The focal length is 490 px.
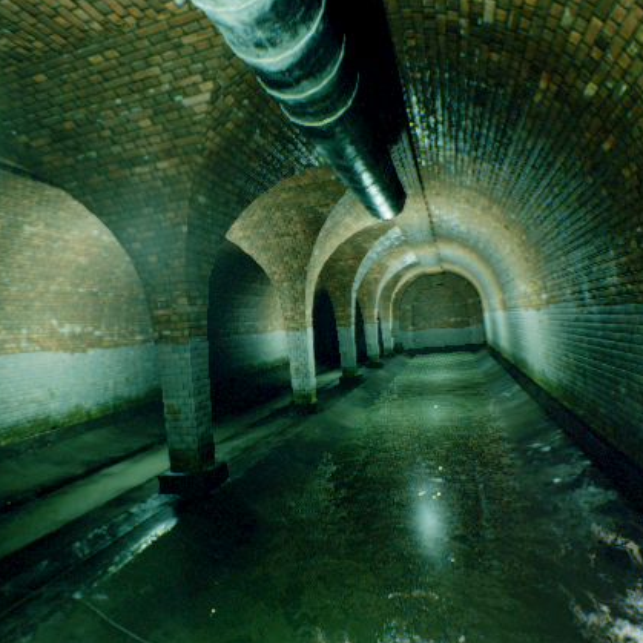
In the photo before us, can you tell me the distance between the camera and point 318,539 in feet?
17.2

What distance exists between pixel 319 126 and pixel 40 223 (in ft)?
22.2

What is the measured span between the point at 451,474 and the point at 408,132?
4.86 m

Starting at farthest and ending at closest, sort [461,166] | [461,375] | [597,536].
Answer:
[461,375] → [461,166] → [597,536]

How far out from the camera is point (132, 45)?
3999mm

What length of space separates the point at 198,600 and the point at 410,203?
28.1 feet

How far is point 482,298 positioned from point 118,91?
75.3ft

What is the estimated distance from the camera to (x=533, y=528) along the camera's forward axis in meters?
5.01

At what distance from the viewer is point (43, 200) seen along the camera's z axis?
7.45 m

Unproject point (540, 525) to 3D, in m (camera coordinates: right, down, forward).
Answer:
(2.15, 2.03, 5.04)

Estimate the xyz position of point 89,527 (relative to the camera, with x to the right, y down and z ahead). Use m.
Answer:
(-2.82, 2.50, 5.71)

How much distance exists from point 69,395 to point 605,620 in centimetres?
1011

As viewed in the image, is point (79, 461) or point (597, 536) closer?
point (597, 536)

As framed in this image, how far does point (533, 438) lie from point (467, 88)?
5.39m

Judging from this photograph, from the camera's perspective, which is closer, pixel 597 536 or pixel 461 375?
pixel 597 536

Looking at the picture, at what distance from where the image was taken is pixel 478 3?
12.4 ft

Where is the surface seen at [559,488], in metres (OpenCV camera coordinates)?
(2.66, 1.90, 5.77)

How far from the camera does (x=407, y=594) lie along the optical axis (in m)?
4.22

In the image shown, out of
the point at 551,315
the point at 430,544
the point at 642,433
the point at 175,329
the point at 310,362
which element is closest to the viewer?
the point at 642,433

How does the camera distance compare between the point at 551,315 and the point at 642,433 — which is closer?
the point at 642,433

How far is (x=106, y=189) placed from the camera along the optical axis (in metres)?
5.39

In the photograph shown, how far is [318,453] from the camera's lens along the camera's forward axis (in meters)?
8.26

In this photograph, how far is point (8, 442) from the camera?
28.6 ft
